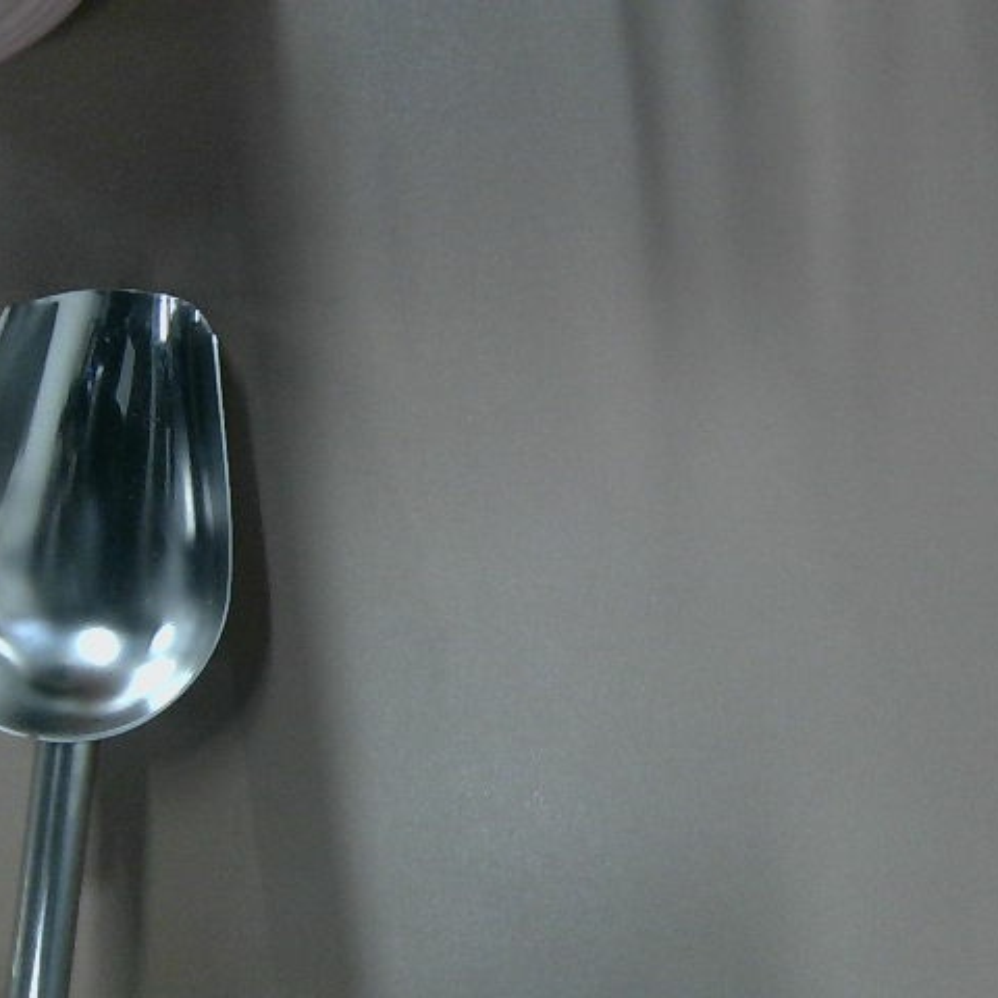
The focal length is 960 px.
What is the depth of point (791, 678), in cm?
36.2
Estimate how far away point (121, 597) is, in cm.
30.9
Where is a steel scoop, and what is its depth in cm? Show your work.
Pixel: (77, 541)
Opposite edges: (73, 292), (73, 957)
Span in the image = 957 − 292 = 665 px
Real span ≈ 21.8 cm
Depth = focal length × real span / span in the image = 960 × 21.8 / 665 = 31.5 cm
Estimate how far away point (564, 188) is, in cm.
33.7
